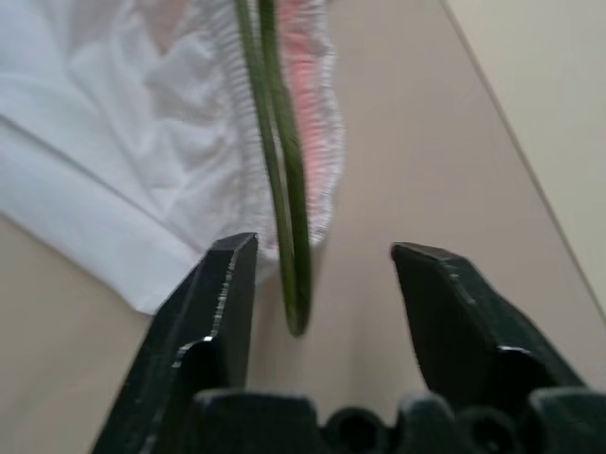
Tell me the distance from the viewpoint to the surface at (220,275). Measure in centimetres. 7.0 cm
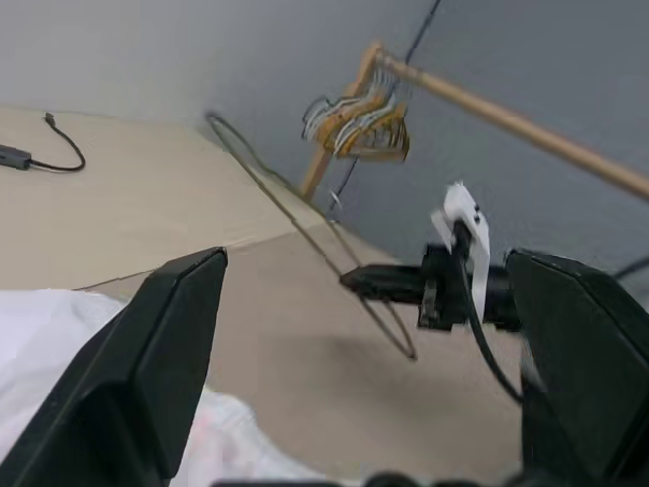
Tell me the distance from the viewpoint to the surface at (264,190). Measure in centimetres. 79.3 cm
